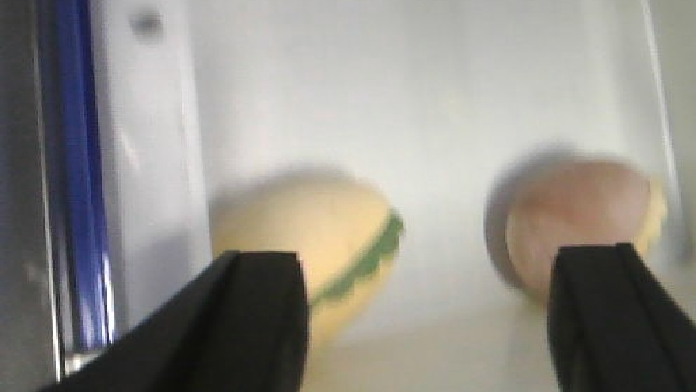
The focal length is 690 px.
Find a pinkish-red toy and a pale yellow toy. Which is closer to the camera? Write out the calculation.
Pinkish-red toy: at (576, 224), depth ≈ 38.4 cm
Pale yellow toy: at (316, 247), depth ≈ 31.5 cm
Comparison: 31.5 < 38.4
Answer: pale yellow toy
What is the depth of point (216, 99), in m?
0.362
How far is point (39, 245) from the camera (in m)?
0.287
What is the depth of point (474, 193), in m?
0.424
